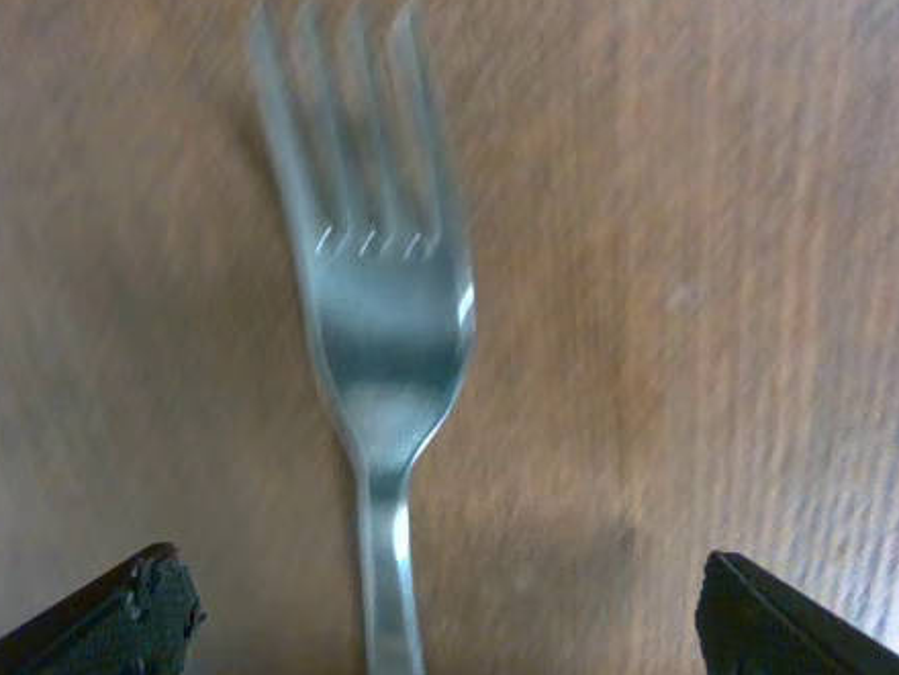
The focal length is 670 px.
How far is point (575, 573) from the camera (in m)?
0.121
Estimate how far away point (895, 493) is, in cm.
10.2
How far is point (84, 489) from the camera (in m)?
0.139
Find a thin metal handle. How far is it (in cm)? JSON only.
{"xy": [393, 649], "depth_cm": 13.8}
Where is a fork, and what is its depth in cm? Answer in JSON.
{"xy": [356, 148], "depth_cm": 9.8}
